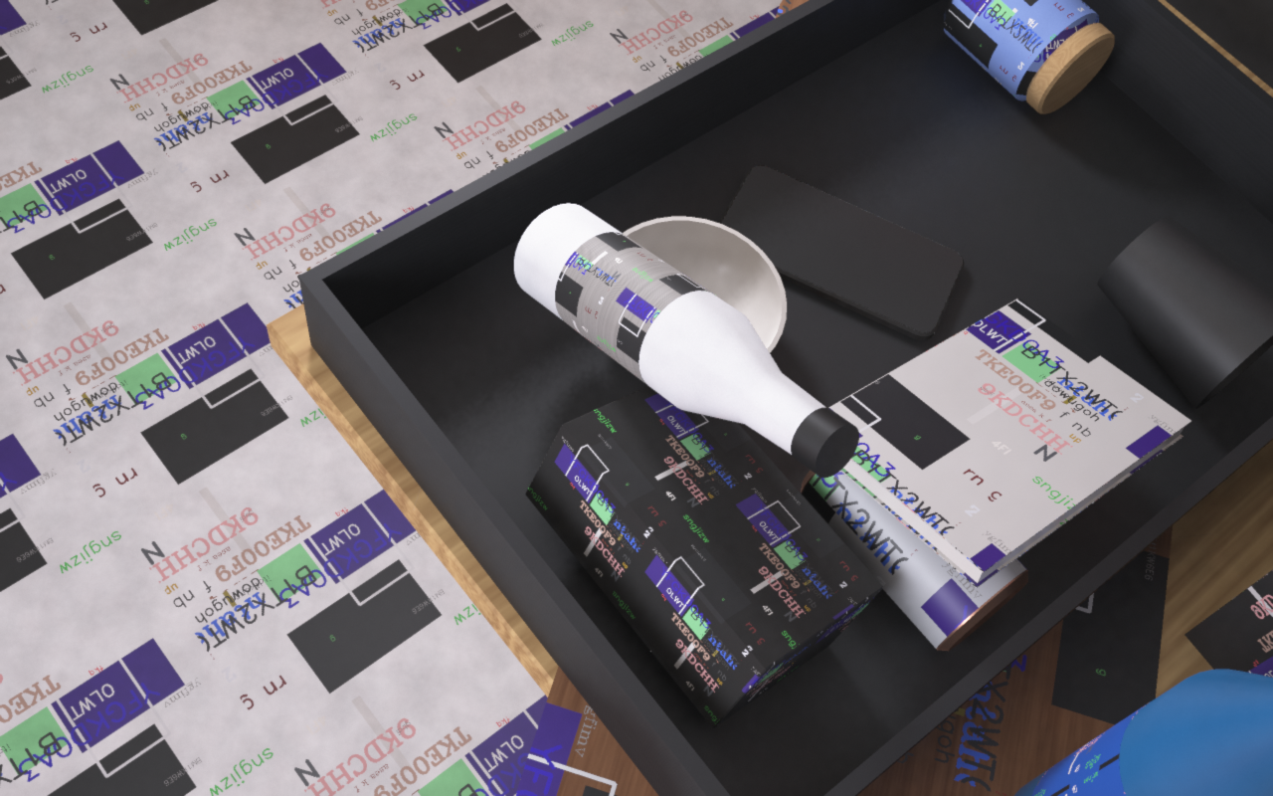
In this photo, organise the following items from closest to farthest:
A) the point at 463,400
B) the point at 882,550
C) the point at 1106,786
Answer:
the point at 1106,786
the point at 882,550
the point at 463,400

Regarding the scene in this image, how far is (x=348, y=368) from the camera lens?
2.567 feet

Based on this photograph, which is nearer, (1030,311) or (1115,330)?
(1030,311)

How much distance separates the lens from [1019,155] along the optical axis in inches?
37.86

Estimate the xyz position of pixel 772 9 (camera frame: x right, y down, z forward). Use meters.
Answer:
(0.228, -0.653, 2.310)

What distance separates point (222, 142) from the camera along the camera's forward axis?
6.724 ft

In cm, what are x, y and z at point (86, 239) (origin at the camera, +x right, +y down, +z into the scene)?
(-77.8, -22.4, 194.2)

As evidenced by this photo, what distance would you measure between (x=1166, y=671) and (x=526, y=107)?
1563 millimetres

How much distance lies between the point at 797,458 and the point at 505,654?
1117 millimetres

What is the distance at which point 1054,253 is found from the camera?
92.3 centimetres

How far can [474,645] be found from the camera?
1.72 meters

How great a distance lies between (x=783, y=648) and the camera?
675 mm

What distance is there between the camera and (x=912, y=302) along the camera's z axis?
88.0cm

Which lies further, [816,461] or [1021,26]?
[1021,26]

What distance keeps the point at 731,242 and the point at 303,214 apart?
1.28 m

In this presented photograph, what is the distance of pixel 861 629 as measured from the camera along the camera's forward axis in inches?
30.60

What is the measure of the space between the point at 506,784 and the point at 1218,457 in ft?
3.39

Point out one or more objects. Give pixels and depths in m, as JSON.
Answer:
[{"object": "jar", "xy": [1032, 45], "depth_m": 0.930}]
